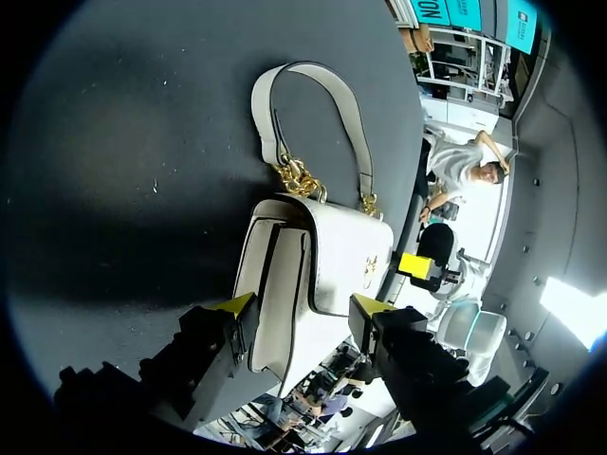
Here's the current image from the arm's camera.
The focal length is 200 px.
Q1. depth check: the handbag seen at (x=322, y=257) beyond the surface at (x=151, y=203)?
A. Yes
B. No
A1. A

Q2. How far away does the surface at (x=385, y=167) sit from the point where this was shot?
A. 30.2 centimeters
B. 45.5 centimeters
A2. A

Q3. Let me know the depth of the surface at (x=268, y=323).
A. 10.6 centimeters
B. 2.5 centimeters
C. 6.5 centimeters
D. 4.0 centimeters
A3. A

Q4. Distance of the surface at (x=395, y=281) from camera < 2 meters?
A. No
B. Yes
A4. B

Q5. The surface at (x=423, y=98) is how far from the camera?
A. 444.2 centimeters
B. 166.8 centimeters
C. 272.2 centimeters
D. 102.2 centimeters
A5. C

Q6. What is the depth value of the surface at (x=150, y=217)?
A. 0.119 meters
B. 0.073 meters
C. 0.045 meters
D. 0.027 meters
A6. B

